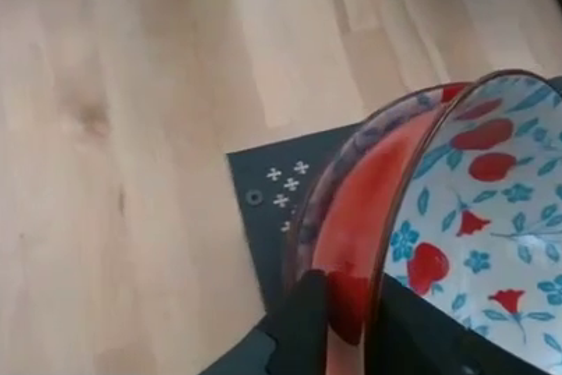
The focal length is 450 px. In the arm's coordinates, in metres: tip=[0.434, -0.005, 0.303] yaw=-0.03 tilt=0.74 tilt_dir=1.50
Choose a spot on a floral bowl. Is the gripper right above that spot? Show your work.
Floral bowl: pixel (508, 213)
Going straight down, the gripper lands at: (341, 301)
Gap right in the picture ≈ 0.070 m
Gap up in the picture ≈ 0.043 m
Picture right, in the arm's axes = (cos(yaw), sin(yaw)) = (cos(-0.03), sin(-0.03)) = (1.000, -0.030)
Picture up, in the arm's axes = (-sin(yaw), cos(yaw)) = (0.030, 1.000)
Move = gap right · picture right + gap up · picture up = 0.070 · (1.000, -0.030) + 0.043 · (0.030, 1.000) = (0.071, 0.041) m
Target = tip + move = (0.434, -0.005) + (0.071, 0.041) = (0.505, 0.036) m
Length of the move = √(0.071² + 0.041²) = 0.082 m
Lined up (within 0.02 m)? 0.082 ≥ 0.02, so no
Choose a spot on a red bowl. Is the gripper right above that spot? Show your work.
Red bowl: pixel (346, 240)
Going straight down, the gripper lands at: (341, 301)
Gap right in the picture ≈ 0.001 m
Gap up in the picture ≈ 0.013 m
Picture right, in the arm's axes = (cos(yaw), sin(yaw)) = (cos(-0.03), sin(-0.03)) = (1.000, -0.030)
Picture up, in the arm's axes = (-sin(yaw), cos(yaw)) = (0.030, 1.000)
Move = gap right · picture right + gap up · picture up = 0.001 · (1.000, -0.030) + 0.013 · (0.030, 1.000) = (0.001, 0.013) m
Target = tip + move = (0.434, -0.005) + (0.001, 0.013) = (0.435, 0.008) m
Length of the move = √(0.001² + 0.013²) = 0.013 m
Lined up (within 0.02 m)? 0.013 < 0.02, so yes
